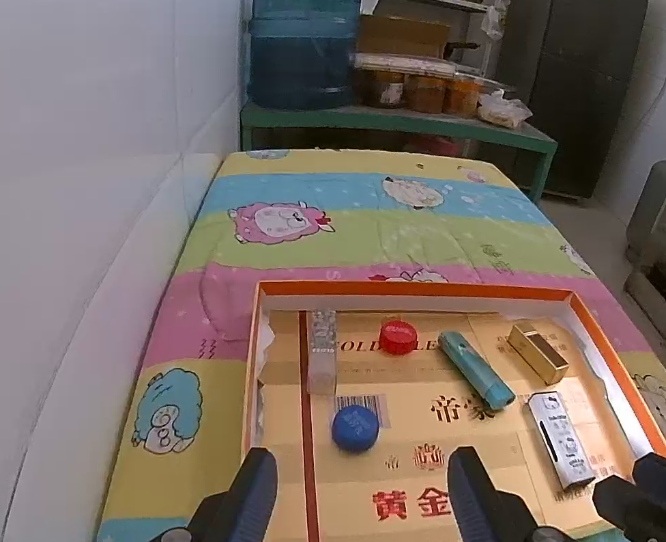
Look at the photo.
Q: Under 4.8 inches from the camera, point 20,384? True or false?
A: false
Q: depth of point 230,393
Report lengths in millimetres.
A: 288
